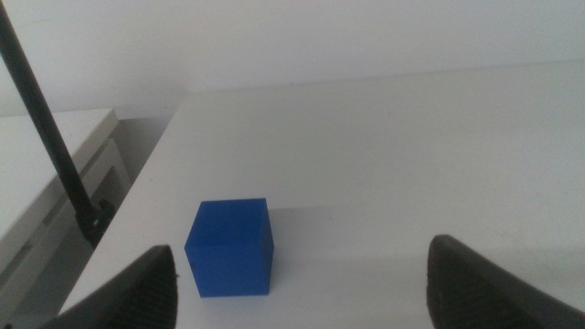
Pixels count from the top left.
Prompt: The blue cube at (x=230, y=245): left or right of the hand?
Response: Left

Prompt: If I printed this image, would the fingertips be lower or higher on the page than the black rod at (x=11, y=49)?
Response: Lower

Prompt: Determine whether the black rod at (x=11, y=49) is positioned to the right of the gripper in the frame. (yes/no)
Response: No

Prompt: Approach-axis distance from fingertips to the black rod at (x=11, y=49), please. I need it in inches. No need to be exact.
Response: 11 inches

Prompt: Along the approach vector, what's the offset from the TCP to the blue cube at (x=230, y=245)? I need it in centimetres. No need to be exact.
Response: 12 centimetres

